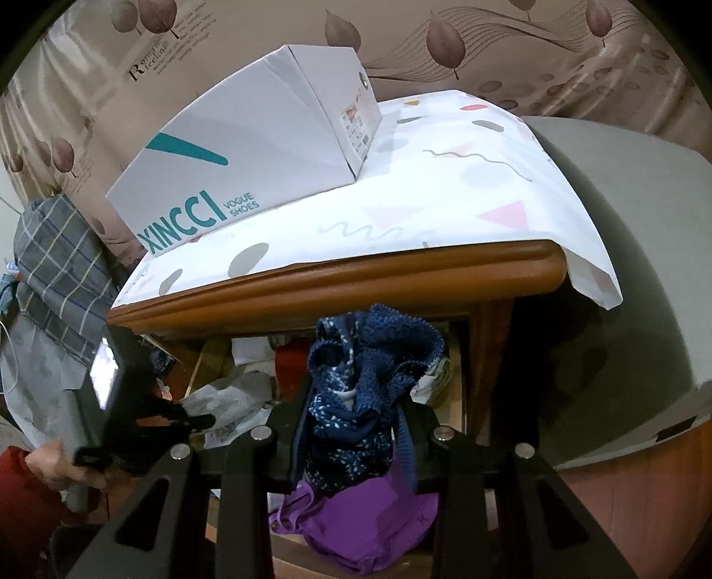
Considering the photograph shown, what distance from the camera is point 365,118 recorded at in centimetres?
22.4

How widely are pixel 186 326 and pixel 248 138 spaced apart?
15.1cm

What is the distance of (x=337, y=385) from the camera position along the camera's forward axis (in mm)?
95

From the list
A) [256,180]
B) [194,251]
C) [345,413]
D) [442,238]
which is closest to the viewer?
[345,413]

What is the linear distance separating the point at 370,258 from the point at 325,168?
0.301 ft

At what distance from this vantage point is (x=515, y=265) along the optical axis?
0.105m

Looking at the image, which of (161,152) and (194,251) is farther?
(194,251)

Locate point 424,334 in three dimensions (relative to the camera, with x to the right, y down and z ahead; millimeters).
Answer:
(29, 10, 105)

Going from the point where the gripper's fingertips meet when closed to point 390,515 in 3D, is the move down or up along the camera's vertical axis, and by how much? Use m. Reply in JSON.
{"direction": "down", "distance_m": 0.111}

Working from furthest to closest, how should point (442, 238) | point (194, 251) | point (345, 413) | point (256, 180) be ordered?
point (194, 251) > point (256, 180) > point (442, 238) > point (345, 413)

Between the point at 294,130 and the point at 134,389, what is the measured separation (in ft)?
0.739

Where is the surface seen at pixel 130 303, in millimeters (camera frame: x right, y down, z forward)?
(-247, -4, 233)

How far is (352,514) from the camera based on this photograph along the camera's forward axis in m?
0.167

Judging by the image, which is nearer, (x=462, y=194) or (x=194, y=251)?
(x=462, y=194)

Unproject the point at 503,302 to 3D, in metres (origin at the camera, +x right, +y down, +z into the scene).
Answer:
(0.100, -0.003, 0.160)

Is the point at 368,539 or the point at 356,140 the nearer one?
the point at 368,539

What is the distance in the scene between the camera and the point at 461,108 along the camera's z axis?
9.53 inches

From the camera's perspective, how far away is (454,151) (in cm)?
16.6

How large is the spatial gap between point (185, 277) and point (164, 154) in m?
0.112

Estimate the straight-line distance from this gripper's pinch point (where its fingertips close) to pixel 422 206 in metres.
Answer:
0.096

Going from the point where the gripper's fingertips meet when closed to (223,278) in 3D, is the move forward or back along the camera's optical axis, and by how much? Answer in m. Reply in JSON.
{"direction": "forward", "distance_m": 0.032}

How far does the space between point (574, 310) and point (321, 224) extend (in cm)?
26.7

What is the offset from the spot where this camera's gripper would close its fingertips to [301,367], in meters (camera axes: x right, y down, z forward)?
(-0.056, 0.029, 0.164)

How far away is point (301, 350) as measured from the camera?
0.303 meters

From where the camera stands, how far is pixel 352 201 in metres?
0.162

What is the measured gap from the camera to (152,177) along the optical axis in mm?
188

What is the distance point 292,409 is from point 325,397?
13 mm
